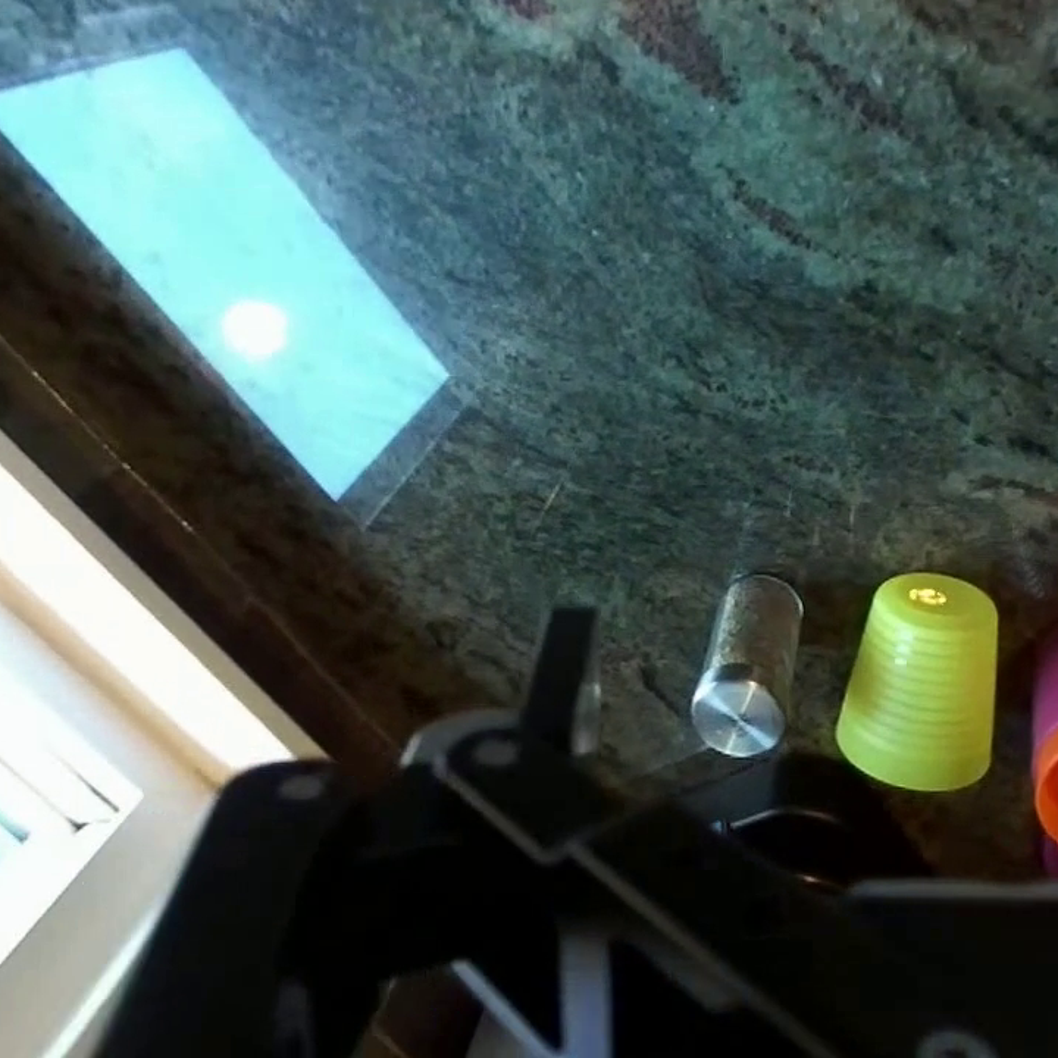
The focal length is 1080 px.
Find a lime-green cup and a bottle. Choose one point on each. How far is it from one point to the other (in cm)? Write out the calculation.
Lime-green cup: pixel (922, 682), depth ≈ 49.6 cm
Bottle: pixel (753, 654), depth ≈ 49.5 cm
Gap in the image plane ≈ 7.9 cm
Depth gap = 49.6 - 49.5 = 0.1 cm
Distance = sqrt(gap in the image plane^2 + depth gap^2) = sqrt(7.9^2 + 0.1^2) = 7.9 cm
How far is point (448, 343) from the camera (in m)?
0.52
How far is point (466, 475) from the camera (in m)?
0.56
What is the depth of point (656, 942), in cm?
8.4
